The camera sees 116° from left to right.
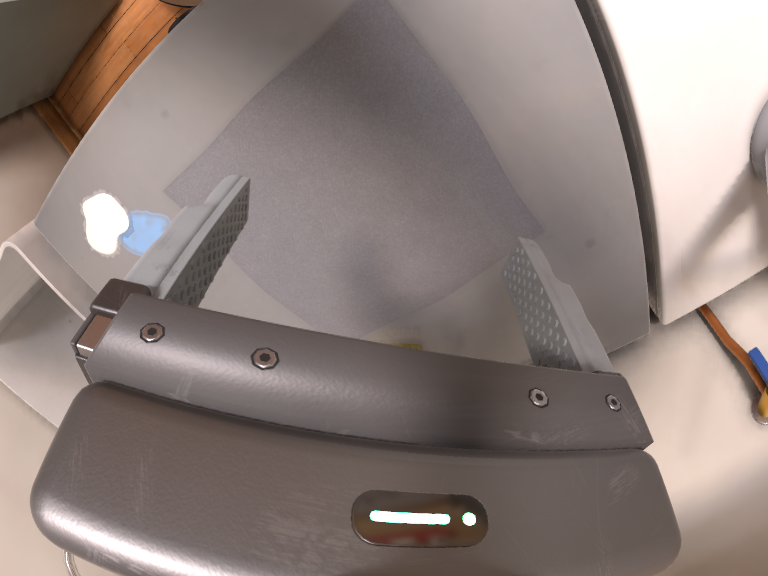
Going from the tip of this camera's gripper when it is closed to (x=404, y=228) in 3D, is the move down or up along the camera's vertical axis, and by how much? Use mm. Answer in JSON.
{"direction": "up", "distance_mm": 29}

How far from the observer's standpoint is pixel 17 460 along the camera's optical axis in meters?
0.538

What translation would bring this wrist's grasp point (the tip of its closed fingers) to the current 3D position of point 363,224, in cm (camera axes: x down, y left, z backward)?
(-3.2, 1.9, -18.5)

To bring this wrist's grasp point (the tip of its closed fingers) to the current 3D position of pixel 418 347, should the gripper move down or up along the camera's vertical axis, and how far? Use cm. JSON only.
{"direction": "down", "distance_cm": 9.3}

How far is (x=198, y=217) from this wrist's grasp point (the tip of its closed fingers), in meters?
0.073

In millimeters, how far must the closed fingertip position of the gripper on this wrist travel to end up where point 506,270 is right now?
56

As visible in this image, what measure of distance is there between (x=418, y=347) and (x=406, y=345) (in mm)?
14

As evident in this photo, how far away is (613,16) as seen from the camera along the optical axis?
208 millimetres

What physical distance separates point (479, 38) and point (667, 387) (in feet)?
1.532

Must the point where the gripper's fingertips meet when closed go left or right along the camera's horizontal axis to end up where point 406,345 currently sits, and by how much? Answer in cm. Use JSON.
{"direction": "right", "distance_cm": 2.6}

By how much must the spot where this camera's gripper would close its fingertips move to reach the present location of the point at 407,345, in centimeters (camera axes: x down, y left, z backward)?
(9.1, -2.7, -27.8)

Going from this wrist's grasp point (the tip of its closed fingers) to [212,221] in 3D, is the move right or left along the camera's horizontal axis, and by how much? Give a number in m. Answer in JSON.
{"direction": "left", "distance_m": 0.053}

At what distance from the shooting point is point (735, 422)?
29.9 cm

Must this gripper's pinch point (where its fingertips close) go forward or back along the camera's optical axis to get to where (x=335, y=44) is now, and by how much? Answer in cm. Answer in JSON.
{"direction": "forward", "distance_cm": 8.7}

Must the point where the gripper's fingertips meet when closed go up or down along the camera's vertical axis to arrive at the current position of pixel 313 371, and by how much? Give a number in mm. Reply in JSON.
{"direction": "down", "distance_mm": 39}

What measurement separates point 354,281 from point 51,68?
1344mm

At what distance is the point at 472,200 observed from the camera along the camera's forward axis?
319 mm

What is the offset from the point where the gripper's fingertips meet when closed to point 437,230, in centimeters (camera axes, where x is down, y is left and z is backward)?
(-2.7, -4.8, -18.8)

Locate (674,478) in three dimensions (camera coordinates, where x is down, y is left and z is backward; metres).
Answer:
(0.222, -0.339, -0.311)

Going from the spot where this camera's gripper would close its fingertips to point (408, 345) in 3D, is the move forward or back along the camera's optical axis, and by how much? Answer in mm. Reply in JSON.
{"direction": "forward", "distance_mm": 278}
